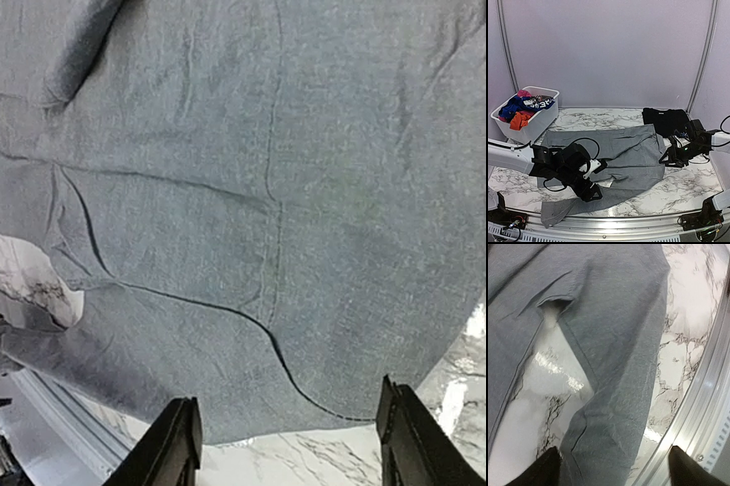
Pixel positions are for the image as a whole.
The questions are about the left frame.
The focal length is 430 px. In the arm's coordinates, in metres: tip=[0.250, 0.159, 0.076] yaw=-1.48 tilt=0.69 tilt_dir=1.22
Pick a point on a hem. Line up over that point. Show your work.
Hem: at (297, 390)
Spot straight below the gripper: (383, 323)
Error right in the picture: about -0.036 m
Error up in the picture: about -0.044 m
Picture right, in the arm's axes = (cos(yaw), sin(yaw)) = (cos(-1.48), sin(-1.48)) = (0.091, -0.996)
Picture up, in the arm's axes = (-sin(yaw), cos(yaw)) = (0.996, 0.091)
Move = error right * picture right + error up * picture up = -0.036 * (0.091, -0.996) + (-0.044) * (0.996, 0.091) = (-0.047, 0.032) m
Goal = tip + move = (0.250, 0.159) + (-0.047, 0.032) = (0.203, 0.191) m
Distance to move = sqrt((-0.047)^2 + 0.032^2) = 0.057 m
Lined up to begin with (within 0.02 m)? 0.057 >= 0.02, so no
